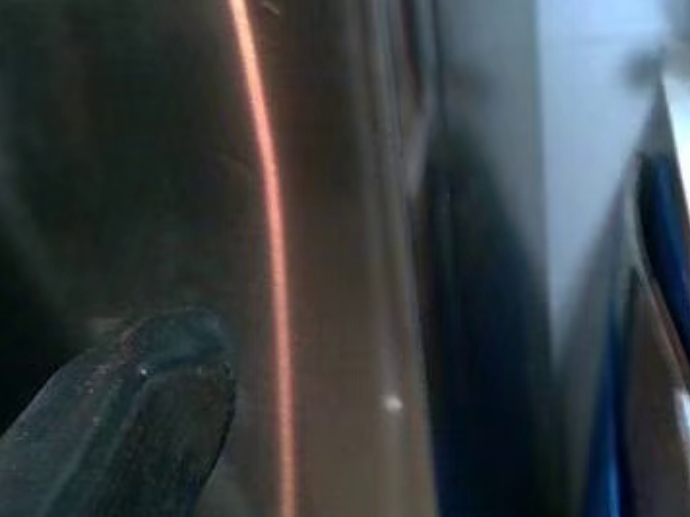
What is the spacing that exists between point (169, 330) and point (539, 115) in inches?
33.46

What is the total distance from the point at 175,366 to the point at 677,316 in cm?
39.7

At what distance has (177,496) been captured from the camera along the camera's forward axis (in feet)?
0.27

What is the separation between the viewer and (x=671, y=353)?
1.327 ft

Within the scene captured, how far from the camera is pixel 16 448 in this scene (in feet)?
0.23

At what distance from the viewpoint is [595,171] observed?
88.9 cm

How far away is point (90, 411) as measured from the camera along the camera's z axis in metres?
0.07

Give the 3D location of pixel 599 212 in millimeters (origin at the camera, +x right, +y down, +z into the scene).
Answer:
(295, -54, 900)

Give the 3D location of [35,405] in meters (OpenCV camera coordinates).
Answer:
(-0.028, 0.014, 0.075)

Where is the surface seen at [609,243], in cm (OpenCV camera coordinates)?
(31.0, -1.8, 91.0)

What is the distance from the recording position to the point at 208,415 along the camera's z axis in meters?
0.09

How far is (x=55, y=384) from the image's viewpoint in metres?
0.08

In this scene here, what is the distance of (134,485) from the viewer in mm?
73

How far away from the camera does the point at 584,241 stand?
918 mm
